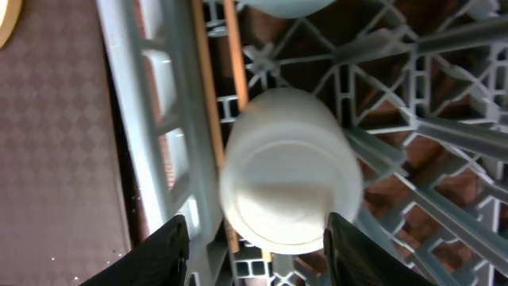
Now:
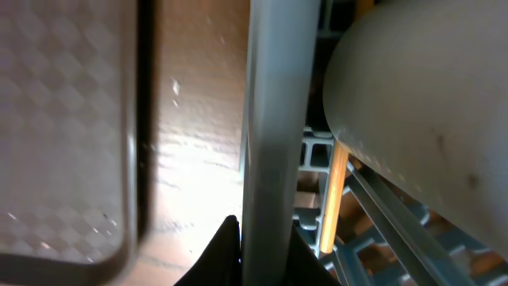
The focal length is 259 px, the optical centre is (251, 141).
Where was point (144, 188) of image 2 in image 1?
[136, 227]
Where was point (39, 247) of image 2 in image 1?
[72, 279]
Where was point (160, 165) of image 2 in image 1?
[144, 209]
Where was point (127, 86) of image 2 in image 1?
[115, 161]
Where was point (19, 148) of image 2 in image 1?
[54, 210]
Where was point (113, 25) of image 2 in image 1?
[102, 126]
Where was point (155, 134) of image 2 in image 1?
[137, 189]
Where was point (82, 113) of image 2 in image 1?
[90, 181]
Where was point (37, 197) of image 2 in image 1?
[68, 242]
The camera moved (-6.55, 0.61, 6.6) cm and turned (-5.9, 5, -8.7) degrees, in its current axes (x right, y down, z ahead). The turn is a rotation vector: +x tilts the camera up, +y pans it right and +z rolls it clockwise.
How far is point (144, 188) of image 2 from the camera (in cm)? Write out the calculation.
Match in image 1: (136, 227)
Lens distortion: small
Without the rotation = (136, 227) rotated by (5.9, -5, 8.7) degrees = (101, 181)
Parallax in x = 101 - 144 = -43 px
Pixels from centre = 101 - 251 = -150 px
Depth = (focal length · move right - pixels from centre · move ahead) / parallax = (259 · (-6.55) - (-150) · 6.6) / (-43) = (-1696.45 - (-990)) / (-43) = -706.45 / (-43) = 16.4 cm
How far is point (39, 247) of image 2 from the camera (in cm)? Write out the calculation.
Match in image 1: (72, 279)
Lens distortion: small
Without the rotation = (72, 279) rotated by (5.9, -5, 8.7) degrees = (28, 224)
Parallax in y = 224 - 247 = -23 px
Pixels from centre = 224 - 141 = 83 px
Depth = (focal length · move down - pixels from centre · move ahead) / parallax = (259 · 0.61 - 83 · 6.6) / (-23) = (157.99 - 547.8) / (-23) = -389.81 / (-23) = 16.9 cm
